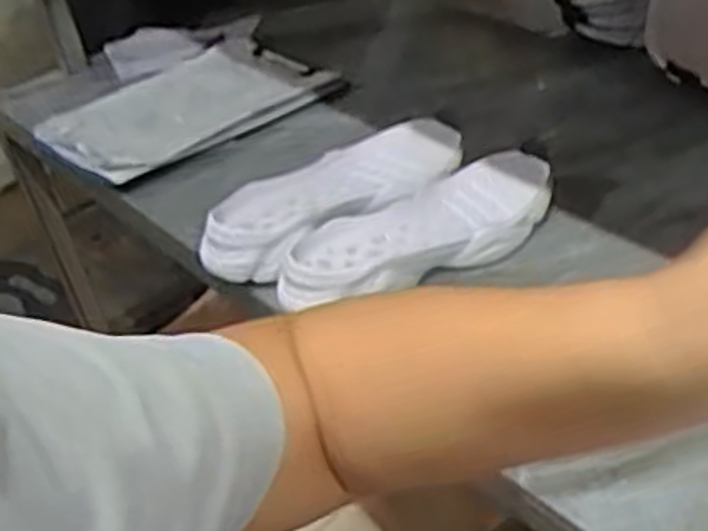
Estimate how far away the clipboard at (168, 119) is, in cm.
109.9
